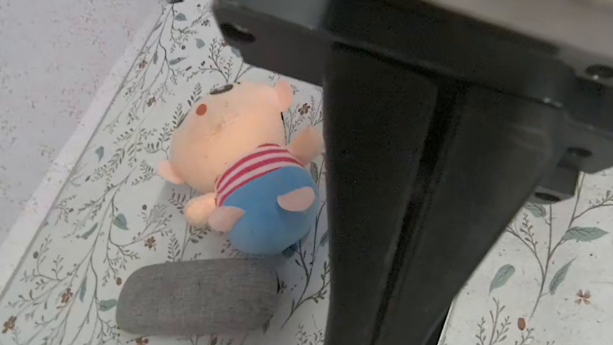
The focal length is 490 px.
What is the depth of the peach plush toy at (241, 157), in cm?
43.5
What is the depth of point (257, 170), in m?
0.41
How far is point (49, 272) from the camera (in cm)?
54.9
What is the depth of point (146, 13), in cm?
78.2
